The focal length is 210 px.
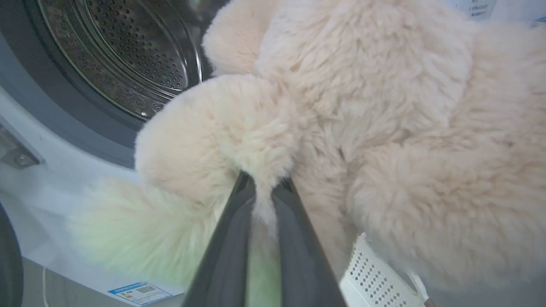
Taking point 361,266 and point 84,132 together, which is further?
point 361,266

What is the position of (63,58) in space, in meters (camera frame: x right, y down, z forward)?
(-0.224, -0.098, 0.213)

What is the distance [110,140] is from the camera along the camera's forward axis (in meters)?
0.211

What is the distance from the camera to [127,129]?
249 millimetres

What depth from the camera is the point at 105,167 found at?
0.712ft

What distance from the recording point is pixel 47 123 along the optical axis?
173 millimetres

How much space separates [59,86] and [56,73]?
0.019m

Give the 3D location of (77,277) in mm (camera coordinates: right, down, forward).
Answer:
(-287, 191, 292)

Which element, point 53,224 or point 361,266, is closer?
point 53,224

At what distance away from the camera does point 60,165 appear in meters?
0.200

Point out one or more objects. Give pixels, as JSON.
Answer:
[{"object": "steel drum", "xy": [124, 55]}]

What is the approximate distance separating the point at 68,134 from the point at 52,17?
13.3cm

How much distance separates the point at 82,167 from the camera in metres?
0.209

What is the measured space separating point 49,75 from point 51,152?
0.073 metres

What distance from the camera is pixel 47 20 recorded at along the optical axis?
0.645ft

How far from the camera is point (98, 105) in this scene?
0.769 ft
